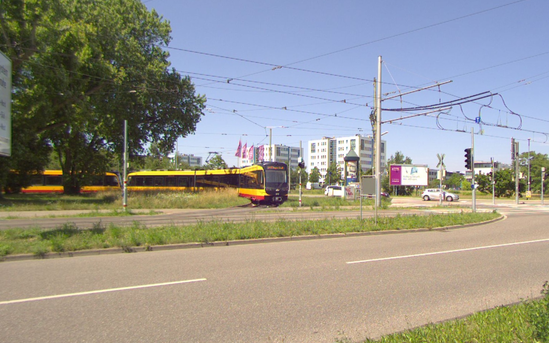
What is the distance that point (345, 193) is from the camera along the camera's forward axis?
31902mm

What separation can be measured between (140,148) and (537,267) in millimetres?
39903

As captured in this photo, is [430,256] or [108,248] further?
[108,248]

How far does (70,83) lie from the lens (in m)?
26.3

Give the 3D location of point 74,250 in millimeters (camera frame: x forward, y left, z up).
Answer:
(8623, 4434, -1696)

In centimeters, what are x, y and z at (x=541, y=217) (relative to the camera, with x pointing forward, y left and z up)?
(1693, -1276, -210)

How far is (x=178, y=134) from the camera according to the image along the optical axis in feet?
127

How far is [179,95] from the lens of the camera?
37061mm

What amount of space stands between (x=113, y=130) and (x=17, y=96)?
13.5 m

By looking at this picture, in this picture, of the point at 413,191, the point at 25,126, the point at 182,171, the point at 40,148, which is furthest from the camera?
the point at 413,191

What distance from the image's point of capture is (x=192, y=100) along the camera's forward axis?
37969 mm

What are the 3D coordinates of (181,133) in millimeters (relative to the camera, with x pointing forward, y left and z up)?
(38370, 9262, 3651)

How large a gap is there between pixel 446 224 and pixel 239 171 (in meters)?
30.5

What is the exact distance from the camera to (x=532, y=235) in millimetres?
11040

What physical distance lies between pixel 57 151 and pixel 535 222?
3818 centimetres

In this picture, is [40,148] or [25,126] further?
[40,148]

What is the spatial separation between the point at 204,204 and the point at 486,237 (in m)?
16.7

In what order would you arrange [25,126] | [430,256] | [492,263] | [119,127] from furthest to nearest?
[119,127]
[25,126]
[430,256]
[492,263]

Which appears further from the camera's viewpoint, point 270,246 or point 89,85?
point 89,85

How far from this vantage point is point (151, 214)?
17.4 metres

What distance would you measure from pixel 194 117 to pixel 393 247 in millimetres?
32887

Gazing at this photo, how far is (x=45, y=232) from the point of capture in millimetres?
8740

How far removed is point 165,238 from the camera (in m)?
9.69
